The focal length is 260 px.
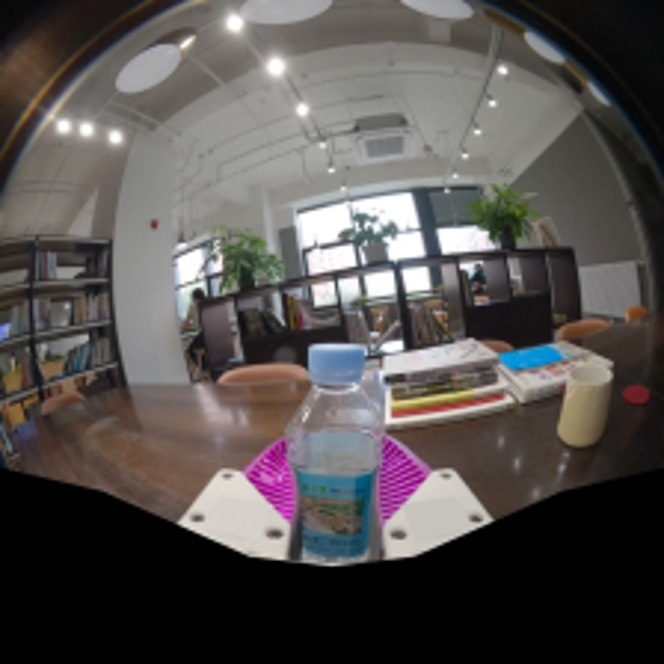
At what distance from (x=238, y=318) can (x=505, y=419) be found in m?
1.772

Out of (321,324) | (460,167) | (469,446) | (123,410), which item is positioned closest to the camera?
(469,446)

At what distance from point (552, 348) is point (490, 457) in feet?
1.504

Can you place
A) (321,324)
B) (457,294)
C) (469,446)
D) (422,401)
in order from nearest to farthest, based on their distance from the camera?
(469,446) → (422,401) → (457,294) → (321,324)

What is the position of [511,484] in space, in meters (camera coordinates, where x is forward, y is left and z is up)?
(0.191, -0.196, -0.168)

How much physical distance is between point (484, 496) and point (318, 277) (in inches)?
59.78

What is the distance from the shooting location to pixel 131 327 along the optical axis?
7.129 feet

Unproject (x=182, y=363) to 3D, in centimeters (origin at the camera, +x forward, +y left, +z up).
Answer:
(291.4, 193.3, -41.0)

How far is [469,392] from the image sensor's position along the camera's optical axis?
398 mm

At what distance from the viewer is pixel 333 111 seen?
304.2 centimetres

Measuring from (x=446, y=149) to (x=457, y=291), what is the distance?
5.064 metres

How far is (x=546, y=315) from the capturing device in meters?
1.309

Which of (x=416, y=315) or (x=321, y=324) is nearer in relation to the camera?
(x=416, y=315)

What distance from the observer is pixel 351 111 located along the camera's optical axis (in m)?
3.063

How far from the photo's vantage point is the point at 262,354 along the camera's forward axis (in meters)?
1.759

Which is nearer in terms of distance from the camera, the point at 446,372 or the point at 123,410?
the point at 446,372

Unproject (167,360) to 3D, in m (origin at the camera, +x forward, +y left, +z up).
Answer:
(2.658, 1.997, -0.350)

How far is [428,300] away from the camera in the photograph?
536.1cm

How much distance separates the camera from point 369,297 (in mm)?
5916

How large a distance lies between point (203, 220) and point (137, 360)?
5.269 metres

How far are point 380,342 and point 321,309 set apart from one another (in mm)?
4812

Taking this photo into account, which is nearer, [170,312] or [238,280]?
[238,280]

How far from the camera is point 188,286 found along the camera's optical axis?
20.420ft
